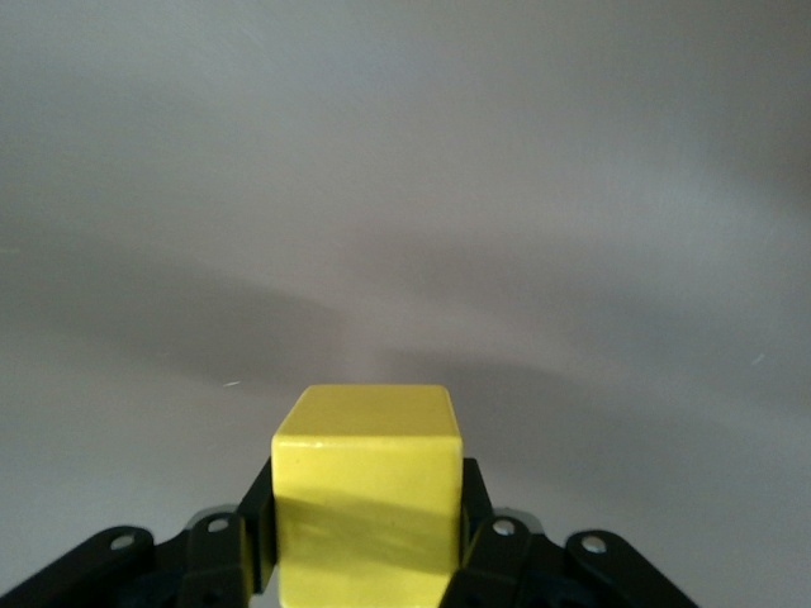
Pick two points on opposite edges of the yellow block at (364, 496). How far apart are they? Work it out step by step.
Physical size ~ 4.8 cm
Edge pixels: (275, 496), (460, 496)
Apparent size = 460 - 275 = 185 px
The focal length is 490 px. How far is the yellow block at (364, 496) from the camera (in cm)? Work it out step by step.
Depth = focal length * physical size / apparent size = 490 * 4.8 / 185 = 12.7 cm
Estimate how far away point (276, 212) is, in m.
0.243
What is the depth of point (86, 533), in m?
0.309
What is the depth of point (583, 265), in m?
0.250
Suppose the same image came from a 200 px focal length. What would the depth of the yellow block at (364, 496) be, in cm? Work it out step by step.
Depth = focal length * physical size / apparent size = 200 * 4.8 / 185 = 5.2 cm
